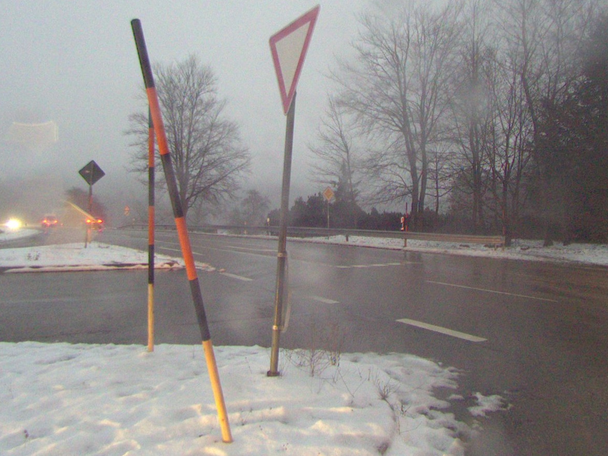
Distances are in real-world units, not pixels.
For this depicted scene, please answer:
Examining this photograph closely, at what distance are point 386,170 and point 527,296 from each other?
23161 millimetres

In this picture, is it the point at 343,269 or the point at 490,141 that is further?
the point at 490,141

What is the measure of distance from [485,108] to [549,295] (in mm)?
14134

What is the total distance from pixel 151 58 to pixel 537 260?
15891mm

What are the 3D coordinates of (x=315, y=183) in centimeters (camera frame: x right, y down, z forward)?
(60, -232, 2778)

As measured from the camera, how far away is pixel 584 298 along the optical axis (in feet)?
30.6

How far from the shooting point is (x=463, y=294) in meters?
9.38

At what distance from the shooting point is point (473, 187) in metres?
28.8

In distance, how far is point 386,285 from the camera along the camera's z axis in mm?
10220

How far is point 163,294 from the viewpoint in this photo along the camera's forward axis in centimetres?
860

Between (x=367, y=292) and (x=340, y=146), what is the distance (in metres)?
24.5

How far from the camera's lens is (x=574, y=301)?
885 centimetres

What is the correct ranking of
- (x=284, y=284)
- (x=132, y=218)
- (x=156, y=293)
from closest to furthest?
(x=156, y=293) → (x=284, y=284) → (x=132, y=218)

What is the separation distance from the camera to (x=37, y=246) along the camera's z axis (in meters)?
14.4

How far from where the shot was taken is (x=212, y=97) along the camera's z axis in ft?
150

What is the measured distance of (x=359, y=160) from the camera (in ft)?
106

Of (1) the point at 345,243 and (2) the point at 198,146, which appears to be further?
(2) the point at 198,146

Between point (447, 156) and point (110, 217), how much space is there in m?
48.1

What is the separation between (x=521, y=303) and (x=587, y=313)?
0.99 meters

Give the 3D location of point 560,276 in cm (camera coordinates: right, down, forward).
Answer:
(613, 110, 1234)

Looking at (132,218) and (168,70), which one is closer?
(168,70)

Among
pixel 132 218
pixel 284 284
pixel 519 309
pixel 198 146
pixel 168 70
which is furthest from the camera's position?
pixel 132 218

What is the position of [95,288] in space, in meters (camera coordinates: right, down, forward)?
(-3.55, 0.99, 8.69)
